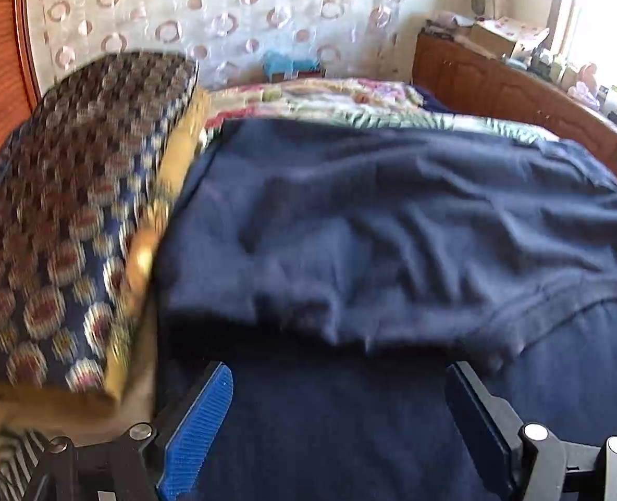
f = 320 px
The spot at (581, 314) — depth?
0.15 meters
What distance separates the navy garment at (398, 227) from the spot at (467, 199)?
0.06 meters
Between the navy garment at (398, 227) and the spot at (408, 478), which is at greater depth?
The navy garment at (398, 227)
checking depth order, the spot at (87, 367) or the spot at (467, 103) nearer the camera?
The spot at (87, 367)
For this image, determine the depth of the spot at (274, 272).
0.15 meters
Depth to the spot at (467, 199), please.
0.21 meters
